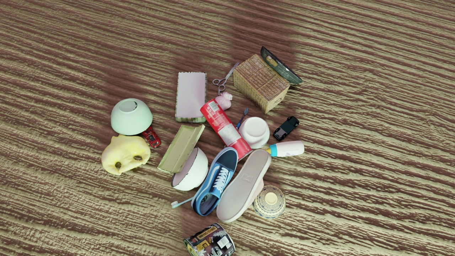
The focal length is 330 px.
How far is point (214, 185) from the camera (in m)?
1.01
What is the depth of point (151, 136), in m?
1.16
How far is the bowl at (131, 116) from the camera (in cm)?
116.9
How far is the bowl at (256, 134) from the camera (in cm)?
117.4
